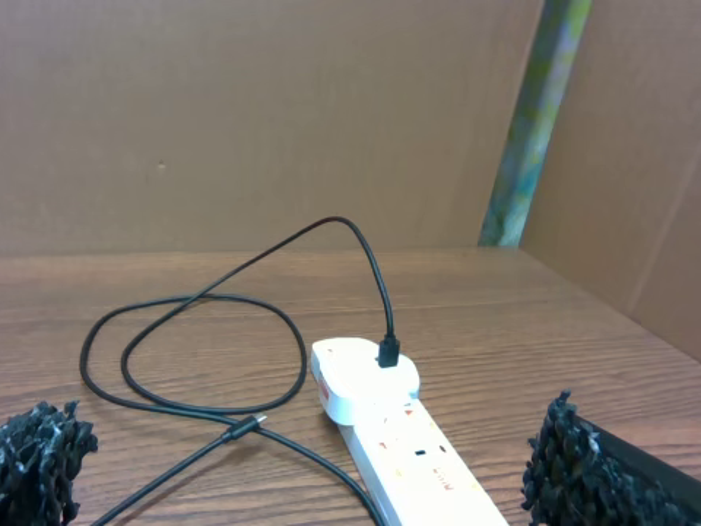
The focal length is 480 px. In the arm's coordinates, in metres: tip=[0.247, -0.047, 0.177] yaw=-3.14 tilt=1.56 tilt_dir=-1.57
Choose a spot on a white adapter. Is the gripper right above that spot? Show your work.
White adapter: pixel (425, 490)
Spot straight below the gripper: below the image
Gap right in the image ≈ 0.082 m
Gap up in the image ≈ 0.125 m
Image right, in the arm's axes = (cos(yaw), sin(yaw)) = (cos(-3.14), sin(-3.14)) = (-1.000, -0.002)
Image up, in the arm's axes = (-sin(yaw), cos(yaw)) = (0.002, -1.000)
Move = gap right × image right + gap up × image up = 0.082 × (-1.000, -0.002) + 0.125 × (0.002, -1.000) = (-0.082, -0.125) m
New position = tip + move = (0.247, -0.047) + (-0.082, -0.125) = (0.165, -0.172) m
Length of the move = √((-0.082)² + (-0.125)²) = 0.149 m
Lined up (within 0.02 m)? 0.149 ≥ 0.02, so no
